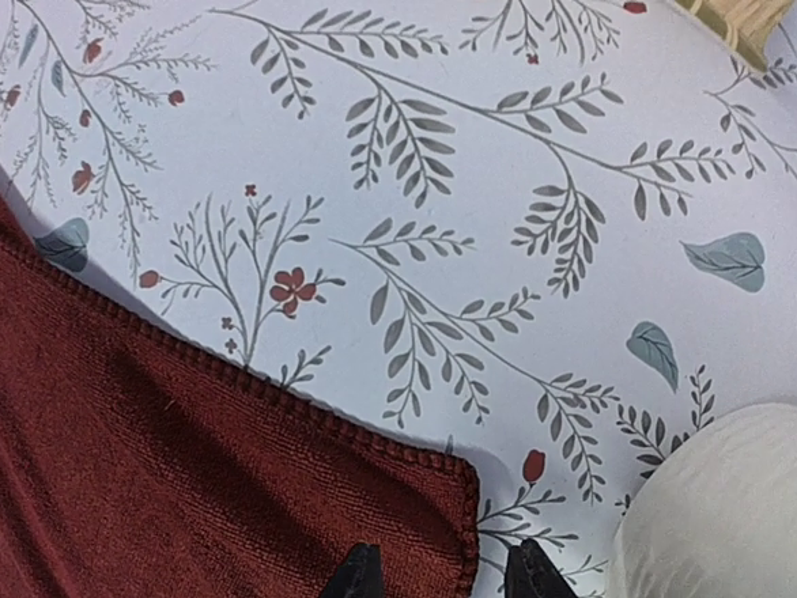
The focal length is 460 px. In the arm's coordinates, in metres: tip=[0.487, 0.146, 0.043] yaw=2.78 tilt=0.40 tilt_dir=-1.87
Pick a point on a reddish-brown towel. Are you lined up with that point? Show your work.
Reddish-brown towel: pixel (182, 502)
Where the gripper would land: (445, 503)
Offset right in the image ≈ -0.086 m
Offset up in the image ≈ -0.006 m
Image right, in the arm's axes = (cos(yaw), sin(yaw)) = (cos(2.78), sin(2.78)) = (-0.935, 0.354)
Image up, in the arm's axes = (-sin(yaw), cos(yaw)) = (-0.354, -0.935)
Move = offset right × image right + offset up × image up = -0.086 × (-0.935, 0.354) + (-0.006) × (-0.354, -0.935) = (0.083, -0.025) m
Target = tip + move = (0.487, 0.146) + (0.083, -0.025) = (0.570, 0.121) m
Length of the move = √(0.083² + (-0.025)²) = 0.087 m
Lined up (within 0.02 m)? 0.087 ≥ 0.02, so no
